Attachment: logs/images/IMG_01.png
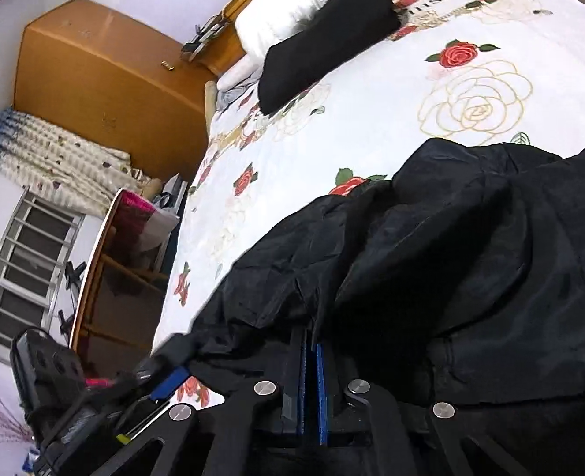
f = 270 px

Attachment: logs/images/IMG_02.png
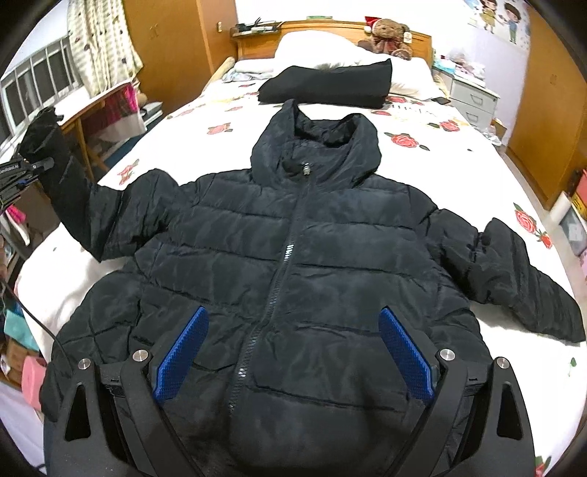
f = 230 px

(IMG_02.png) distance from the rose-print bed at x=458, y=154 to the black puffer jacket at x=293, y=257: 60.9 cm
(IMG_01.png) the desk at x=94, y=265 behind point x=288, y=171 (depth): 26.9 cm
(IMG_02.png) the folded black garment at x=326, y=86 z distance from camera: 69.1 cm
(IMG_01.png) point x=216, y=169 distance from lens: 97.6 cm
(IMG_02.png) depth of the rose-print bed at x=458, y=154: 49.3 cm
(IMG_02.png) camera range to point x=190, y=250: 27.9 cm
